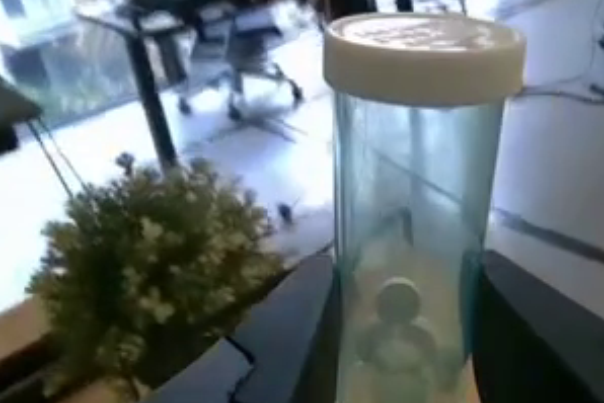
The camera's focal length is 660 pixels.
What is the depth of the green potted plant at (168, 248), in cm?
44.3
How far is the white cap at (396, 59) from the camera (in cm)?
8.3
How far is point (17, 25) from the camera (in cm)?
343.5
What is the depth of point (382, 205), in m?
0.088
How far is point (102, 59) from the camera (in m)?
3.714
